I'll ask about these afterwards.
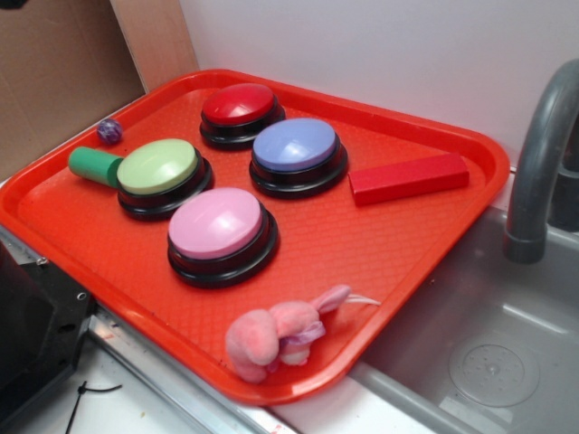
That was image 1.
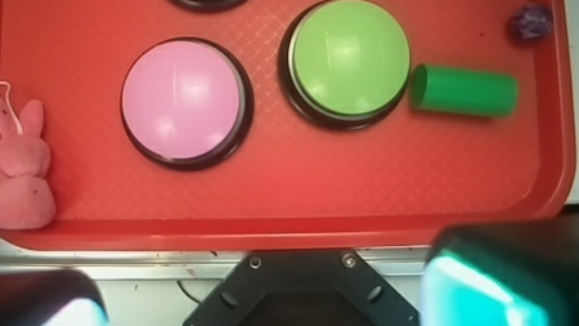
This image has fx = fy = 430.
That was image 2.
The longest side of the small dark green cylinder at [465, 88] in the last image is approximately seven centimetres.
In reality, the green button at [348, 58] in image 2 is seven centimetres wide.
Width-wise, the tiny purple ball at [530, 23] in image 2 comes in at three centimetres.
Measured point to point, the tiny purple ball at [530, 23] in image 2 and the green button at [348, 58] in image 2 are thirteen centimetres apart.
